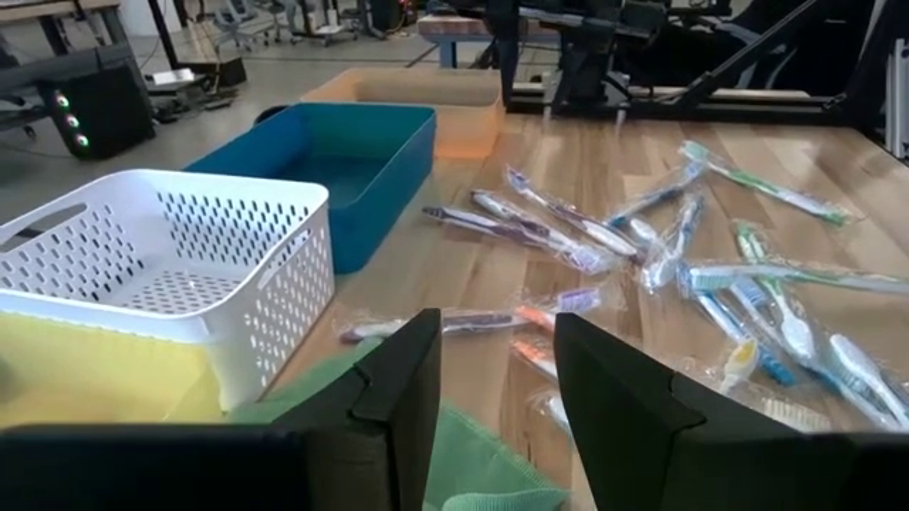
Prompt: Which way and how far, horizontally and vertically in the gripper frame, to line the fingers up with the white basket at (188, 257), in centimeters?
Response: 24.4cm to the left, 7.8cm down

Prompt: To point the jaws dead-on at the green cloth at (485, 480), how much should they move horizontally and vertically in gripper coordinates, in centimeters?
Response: 0.4cm to the right, 13.2cm down

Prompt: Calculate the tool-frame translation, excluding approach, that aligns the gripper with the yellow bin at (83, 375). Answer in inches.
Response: 8.8in to the left, 3.8in down

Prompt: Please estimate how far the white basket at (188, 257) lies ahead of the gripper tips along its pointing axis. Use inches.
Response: about 10.8in

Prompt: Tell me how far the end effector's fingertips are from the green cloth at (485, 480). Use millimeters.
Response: about 158mm

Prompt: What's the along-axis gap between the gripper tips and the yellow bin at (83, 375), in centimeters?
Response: about 12.4cm

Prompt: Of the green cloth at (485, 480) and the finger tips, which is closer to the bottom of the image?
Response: the green cloth at (485, 480)

